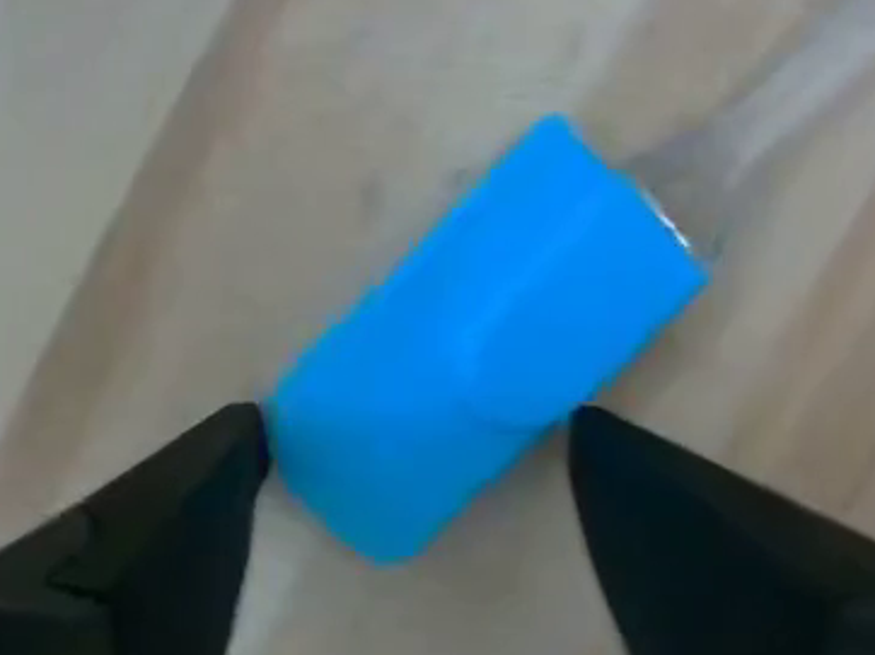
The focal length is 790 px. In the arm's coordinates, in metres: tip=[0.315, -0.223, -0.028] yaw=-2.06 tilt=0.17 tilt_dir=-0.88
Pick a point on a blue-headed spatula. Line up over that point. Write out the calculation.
Blue-headed spatula: at (494, 332)
Going straight down, the gripper lands at: (414, 438)
Error right in the picture ≈ 0.008 m
Error up in the picture ≈ 0.017 m
Picture right, in the arm's axes = (cos(yaw), sin(yaw)) = (cos(-2.06), sin(-2.06)) = (-0.470, -0.883)
Picture up, in the arm's axes = (-sin(yaw), cos(yaw)) = (0.883, -0.470)
Move = error right · picture right + error up · picture up = 0.008 · (-0.470, -0.883) + 0.017 · (0.883, -0.470) = (0.011, -0.015) m
New position = tip + move = (0.315, -0.223) + (0.011, -0.015) = (0.326, -0.238) m
Distance to move = √(0.011² + (-0.015)²) = 0.019 m
Lined up to begin with (within 0.02 m)? 0.019 < 0.02, so yes
